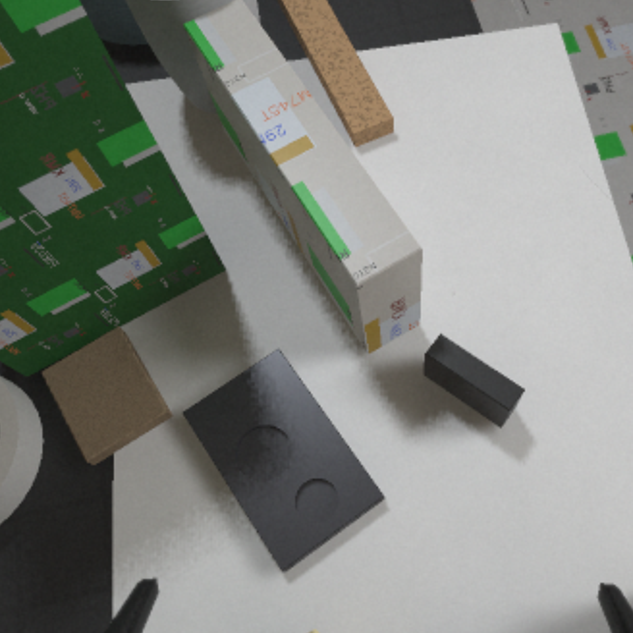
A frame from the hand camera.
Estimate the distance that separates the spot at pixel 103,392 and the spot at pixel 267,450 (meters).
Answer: 0.09
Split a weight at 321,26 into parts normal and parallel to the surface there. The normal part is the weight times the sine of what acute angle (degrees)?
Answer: 90
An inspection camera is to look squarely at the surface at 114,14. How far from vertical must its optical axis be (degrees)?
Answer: 90
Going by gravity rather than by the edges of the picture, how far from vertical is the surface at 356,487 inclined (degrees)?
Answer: 90
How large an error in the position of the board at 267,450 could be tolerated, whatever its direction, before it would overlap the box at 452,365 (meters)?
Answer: 0.06
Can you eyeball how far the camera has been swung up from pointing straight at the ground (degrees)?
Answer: 25
